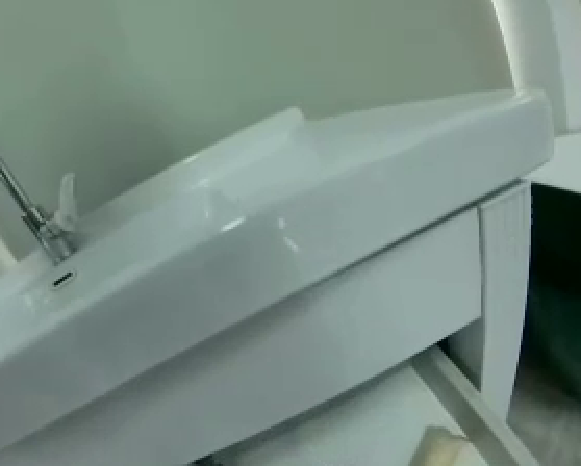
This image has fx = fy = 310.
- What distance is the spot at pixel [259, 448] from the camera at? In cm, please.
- 28.3 cm from the camera.
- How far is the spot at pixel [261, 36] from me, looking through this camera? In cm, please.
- The depth is 69.7 cm.
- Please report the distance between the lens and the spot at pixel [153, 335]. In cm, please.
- Approximately 13.7 cm.
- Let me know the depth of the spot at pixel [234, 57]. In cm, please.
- It's 69.3 cm away.
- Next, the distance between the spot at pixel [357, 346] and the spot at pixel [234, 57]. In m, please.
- Straight line: 0.705 m.
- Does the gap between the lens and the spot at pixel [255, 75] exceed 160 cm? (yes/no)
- No
